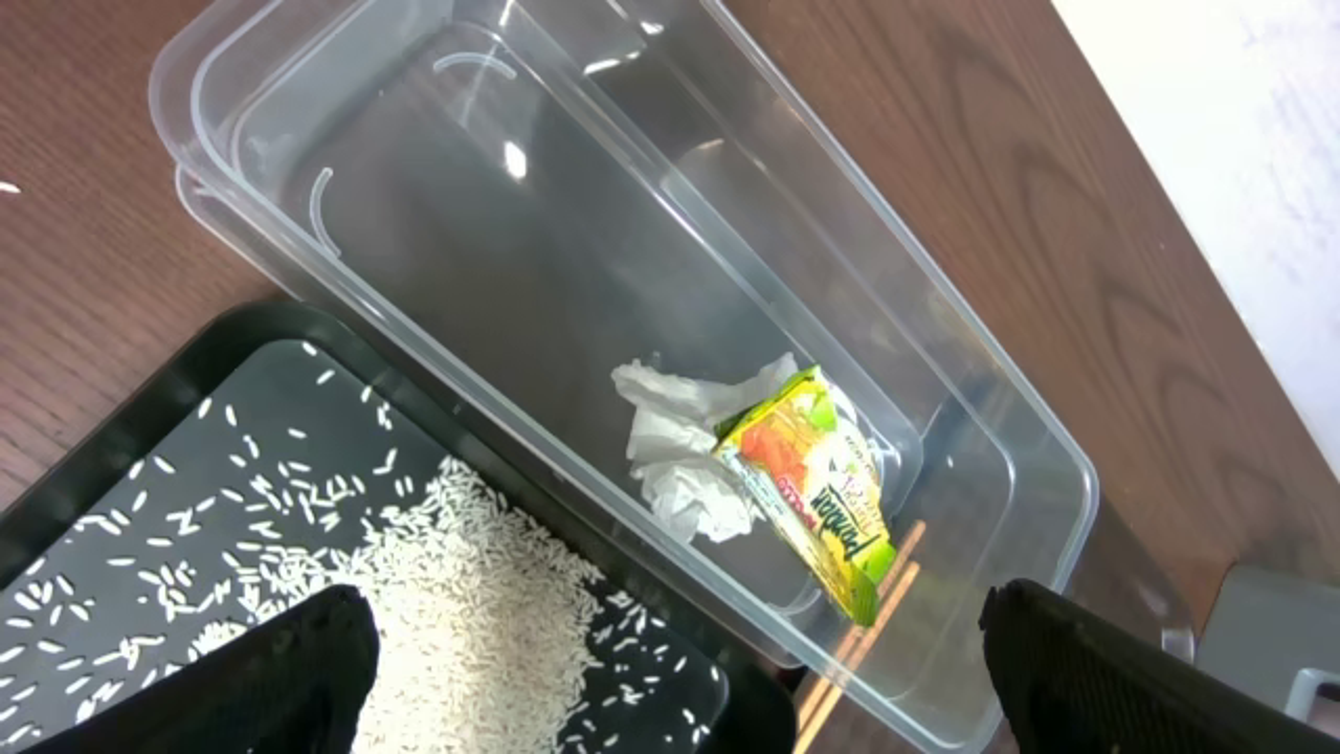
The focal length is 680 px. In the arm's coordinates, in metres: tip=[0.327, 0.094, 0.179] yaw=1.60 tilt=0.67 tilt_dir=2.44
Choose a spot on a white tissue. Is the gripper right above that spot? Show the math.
White tissue: at (700, 505)
Going straight down, the gripper lands at: (444, 474)
Error right in the picture: about 0.090 m
Error up in the picture: about -0.012 m
Picture right, in the arm's axes = (cos(yaw), sin(yaw)) = (cos(1.60), sin(1.60)) = (-0.029, 1.000)
Picture up, in the arm's axes = (-sin(yaw), cos(yaw)) = (-1.000, -0.029)
Move = error right * picture right + error up * picture up = 0.090 * (-0.029, 1.000) + (-0.012) * (-1.000, -0.029) = (0.009, 0.090) m
Goal = tip + move = (0.327, 0.094) + (0.009, 0.090) = (0.336, 0.184) m
Length of the move = sqrt(0.009^2 + 0.090^2) = 0.090 m
Lined up (within 0.02 m)? 0.090 >= 0.02, so no
